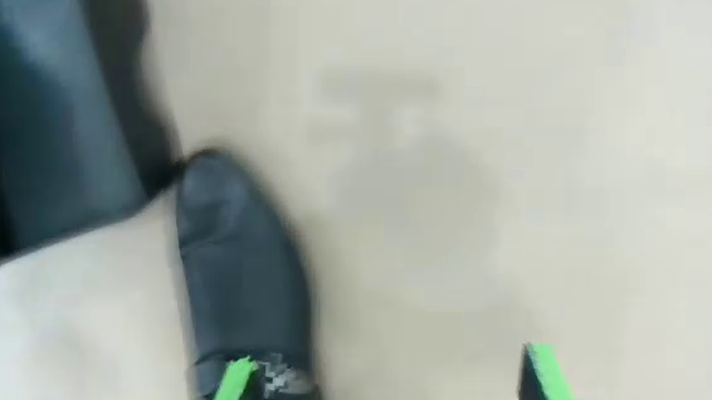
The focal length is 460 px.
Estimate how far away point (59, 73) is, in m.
0.22
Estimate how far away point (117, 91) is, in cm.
24.3
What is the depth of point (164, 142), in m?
0.30
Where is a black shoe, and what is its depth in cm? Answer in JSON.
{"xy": [242, 266], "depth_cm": 29.6}
